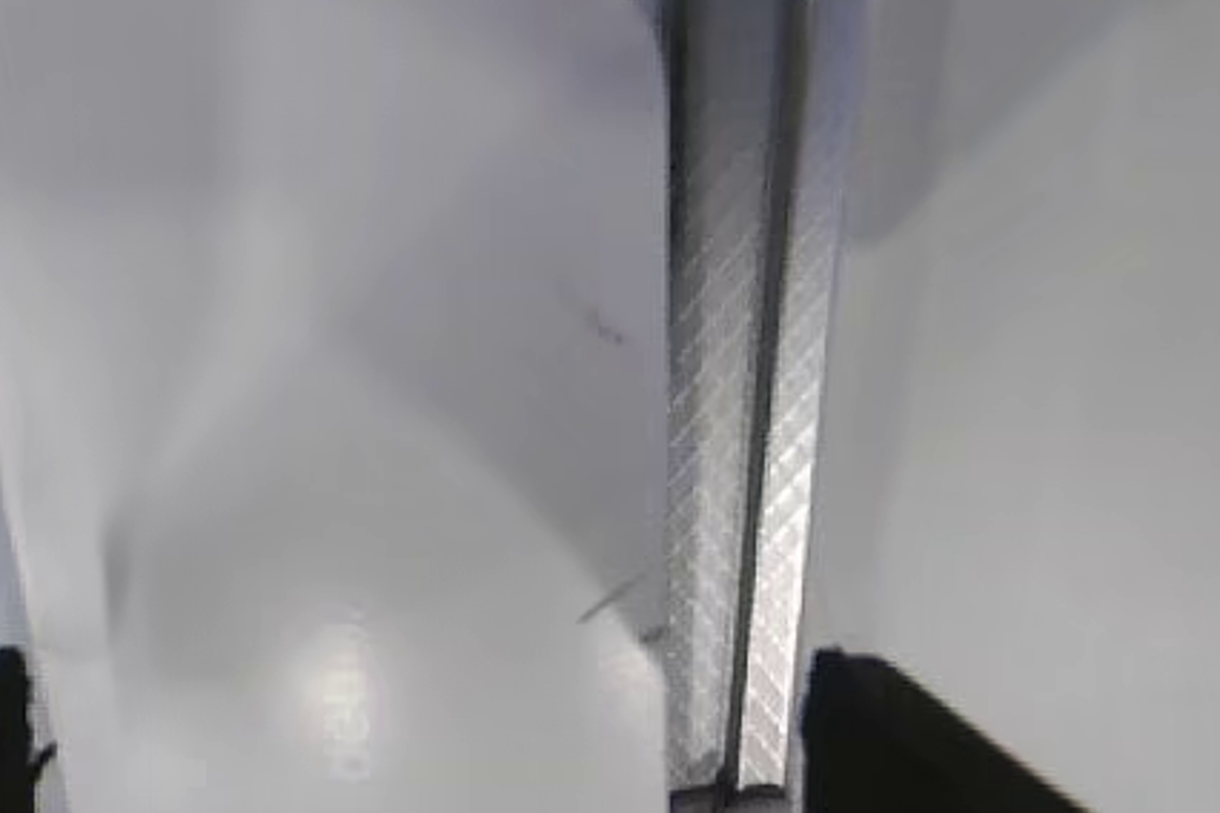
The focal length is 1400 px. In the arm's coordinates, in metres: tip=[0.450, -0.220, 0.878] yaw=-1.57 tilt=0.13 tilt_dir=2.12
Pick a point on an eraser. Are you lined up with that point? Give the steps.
Eraser: at (347, 513)
Where the gripper would land: (420, 663)
Error right in the picture ≈ -0.007 m
Error up in the picture ≈ 0.015 m
Picture right, in the arm's axes = (cos(yaw), sin(yaw)) = (cos(-1.57), sin(-1.57)) = (0.001, -1.000)
Picture up, in the arm's axes = (-sin(yaw), cos(yaw)) = (1.000, 0.001)
Move = error right × picture right + error up × picture up = -0.007 × (0.001, -1.000) + 0.015 × (1.000, 0.001) = (0.015, 0.007) m
Goal = tip + move = (0.450, -0.220) + (0.015, 0.007) = (0.465, -0.213) m
Distance to move = √(0.015² + 0.007²) = 0.017 m
Lined up (within 0.02 m)? 0.017 < 0.02, so yes
